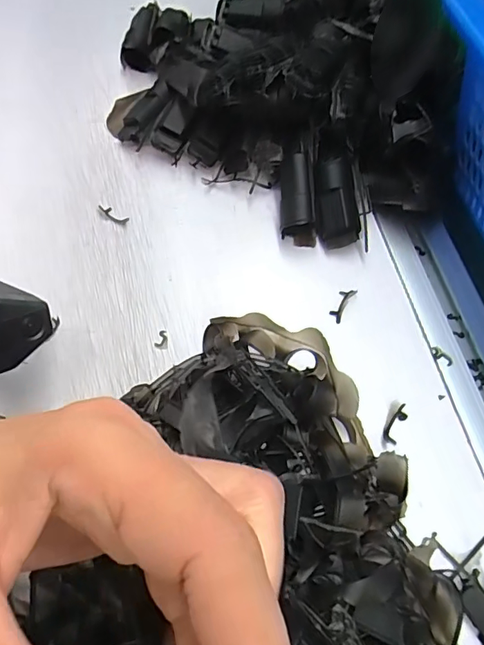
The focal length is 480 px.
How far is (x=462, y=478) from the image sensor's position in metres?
0.232

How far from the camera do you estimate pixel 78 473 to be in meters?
0.098

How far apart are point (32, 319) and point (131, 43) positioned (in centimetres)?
26.1

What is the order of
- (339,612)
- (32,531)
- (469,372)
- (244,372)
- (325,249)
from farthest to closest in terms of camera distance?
(325,249) → (469,372) → (244,372) → (339,612) → (32,531)

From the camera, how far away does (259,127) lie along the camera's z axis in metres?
0.304

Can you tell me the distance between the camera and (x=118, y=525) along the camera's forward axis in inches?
3.77

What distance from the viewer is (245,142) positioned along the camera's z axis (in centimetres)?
31.2

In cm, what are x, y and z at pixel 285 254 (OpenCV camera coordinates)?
(2.7, -4.2, 30.0)

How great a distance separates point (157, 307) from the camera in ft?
0.924

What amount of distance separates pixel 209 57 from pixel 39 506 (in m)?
0.350

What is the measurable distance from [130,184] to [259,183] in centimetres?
8.9

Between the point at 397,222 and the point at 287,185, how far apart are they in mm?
74

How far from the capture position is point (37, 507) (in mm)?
101

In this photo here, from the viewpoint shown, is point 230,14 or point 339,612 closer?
point 339,612

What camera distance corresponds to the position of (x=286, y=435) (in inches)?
8.53

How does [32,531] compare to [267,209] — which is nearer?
[32,531]

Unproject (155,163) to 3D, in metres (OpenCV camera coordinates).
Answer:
(-0.059, -0.109, 0.328)

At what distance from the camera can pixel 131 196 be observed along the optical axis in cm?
32.5

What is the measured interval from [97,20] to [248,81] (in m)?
0.672

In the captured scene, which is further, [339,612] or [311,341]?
[311,341]

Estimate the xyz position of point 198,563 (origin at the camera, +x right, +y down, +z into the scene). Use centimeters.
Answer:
(-0.8, 4.2, 8.5)

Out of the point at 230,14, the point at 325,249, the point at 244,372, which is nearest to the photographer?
the point at 244,372

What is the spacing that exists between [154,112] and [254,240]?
121 mm
